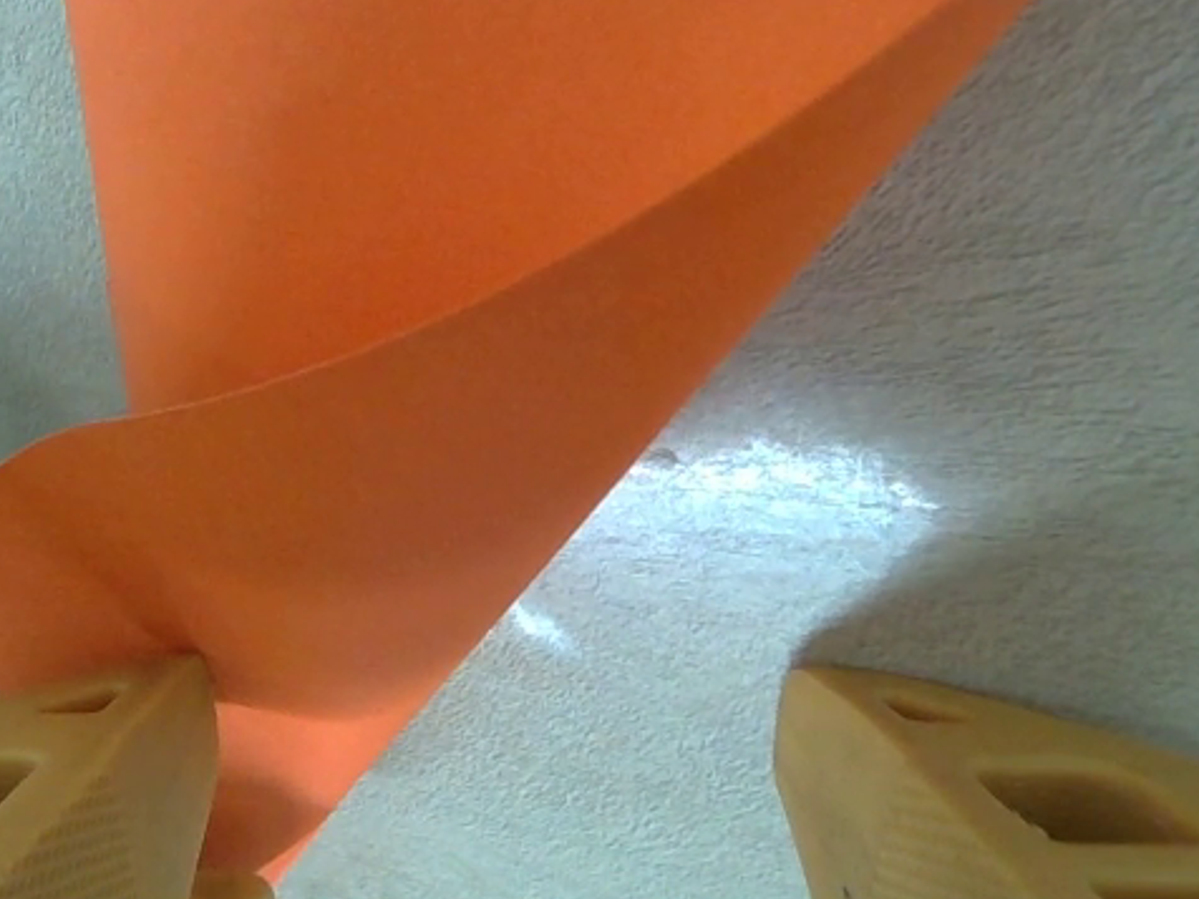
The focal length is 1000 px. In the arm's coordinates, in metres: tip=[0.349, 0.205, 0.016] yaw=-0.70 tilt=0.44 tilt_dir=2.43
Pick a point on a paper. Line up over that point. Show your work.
Paper: pixel (535, 197)
Going straight down, the gripper lands at: (549, 635)
Offset right in the picture ~ 0.000 m
Offset up in the picture ~ 0.047 m
Picture right, in the arm's axes = (cos(yaw), sin(yaw)) = (cos(-0.70), sin(-0.70)) = (0.765, -0.644)
Picture up, in the arm's axes = (-sin(yaw), cos(yaw)) = (0.644, 0.765)
Move = offset right * picture right + offset up * picture up = 0.000 * (0.765, -0.644) + 0.047 * (0.644, 0.765) = (0.030, 0.036) m
Goal = tip + move = (0.349, 0.205) + (0.030, 0.036) = (0.379, 0.241) m
Length of the move = sqrt(0.030**2 + 0.036**2) = 0.047 m
Already lined up (within 0.02 m)? 0.047 >= 0.02, so no
